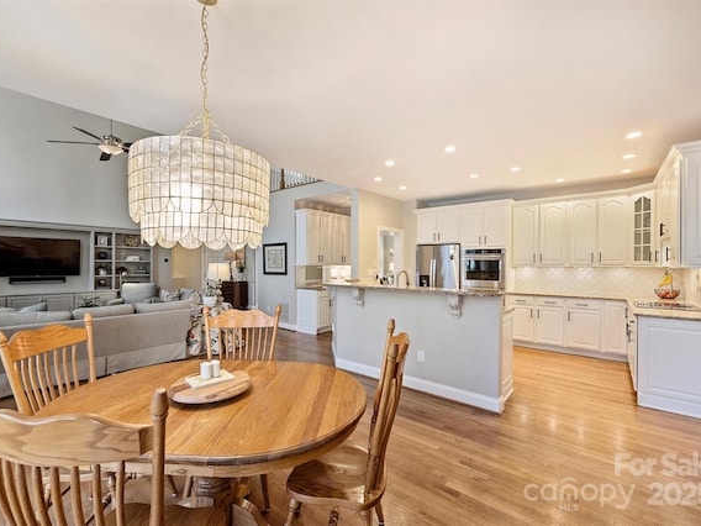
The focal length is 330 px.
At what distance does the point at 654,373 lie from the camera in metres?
3.13

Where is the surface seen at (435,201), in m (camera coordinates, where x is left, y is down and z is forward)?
(-1.71, -1.25, 6.78)

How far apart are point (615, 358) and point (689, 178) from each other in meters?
2.75

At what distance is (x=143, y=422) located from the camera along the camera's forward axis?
49.6 inches

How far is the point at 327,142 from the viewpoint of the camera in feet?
11.5

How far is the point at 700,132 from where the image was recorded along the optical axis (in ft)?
10.6

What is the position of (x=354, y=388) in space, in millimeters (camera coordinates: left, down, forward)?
(-19, 617, 1639)

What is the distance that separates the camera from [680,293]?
179 inches

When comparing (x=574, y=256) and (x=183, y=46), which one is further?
(x=574, y=256)

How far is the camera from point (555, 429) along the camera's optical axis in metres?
2.74

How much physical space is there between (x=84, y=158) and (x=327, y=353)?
7.23 meters

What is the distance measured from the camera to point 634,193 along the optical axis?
4.68 metres

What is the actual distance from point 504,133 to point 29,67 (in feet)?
12.3

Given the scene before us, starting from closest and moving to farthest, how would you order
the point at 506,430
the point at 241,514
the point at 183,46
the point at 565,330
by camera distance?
the point at 241,514 < the point at 183,46 < the point at 506,430 < the point at 565,330

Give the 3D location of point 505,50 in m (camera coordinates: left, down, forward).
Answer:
(-0.92, -1.26, 1.98)

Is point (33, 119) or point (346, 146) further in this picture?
point (33, 119)

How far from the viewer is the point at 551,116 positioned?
9.39 feet

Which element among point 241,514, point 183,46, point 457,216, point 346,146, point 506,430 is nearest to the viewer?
point 241,514

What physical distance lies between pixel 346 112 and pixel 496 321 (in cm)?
230

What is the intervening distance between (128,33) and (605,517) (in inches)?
146

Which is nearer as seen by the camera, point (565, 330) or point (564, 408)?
point (564, 408)

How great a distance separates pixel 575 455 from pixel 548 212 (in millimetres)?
3980

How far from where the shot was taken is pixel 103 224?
769cm
